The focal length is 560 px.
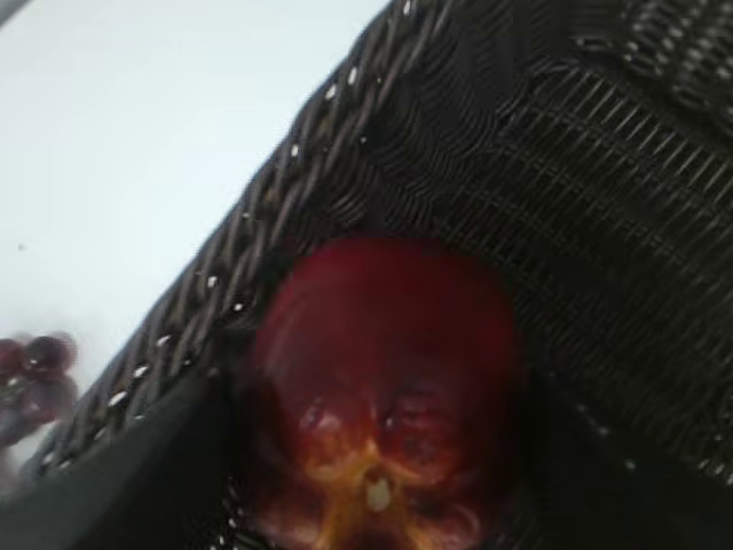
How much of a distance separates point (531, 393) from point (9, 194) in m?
0.230

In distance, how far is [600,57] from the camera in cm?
18.7

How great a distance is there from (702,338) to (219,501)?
0.157 meters

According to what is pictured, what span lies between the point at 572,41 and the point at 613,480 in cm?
15.2

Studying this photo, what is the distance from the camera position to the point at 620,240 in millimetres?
187

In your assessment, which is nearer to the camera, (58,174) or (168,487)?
(168,487)

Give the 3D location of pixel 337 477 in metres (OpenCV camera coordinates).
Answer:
(-0.006, 0.037, 0.097)

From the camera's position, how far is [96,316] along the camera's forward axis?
0.234m

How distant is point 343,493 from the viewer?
0.319 ft

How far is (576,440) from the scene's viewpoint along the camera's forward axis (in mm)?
91

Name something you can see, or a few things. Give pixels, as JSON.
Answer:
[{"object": "apple", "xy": [384, 379]}]

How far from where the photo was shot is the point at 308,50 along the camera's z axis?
22.7 centimetres

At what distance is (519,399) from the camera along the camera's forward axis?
11.0 cm

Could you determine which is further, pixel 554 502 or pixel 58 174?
pixel 58 174

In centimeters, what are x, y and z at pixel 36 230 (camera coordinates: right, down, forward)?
(-14.0, -1.2, 23.7)

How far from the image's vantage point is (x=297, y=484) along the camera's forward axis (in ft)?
0.324

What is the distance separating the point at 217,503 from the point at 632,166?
0.522 feet

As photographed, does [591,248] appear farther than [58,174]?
No
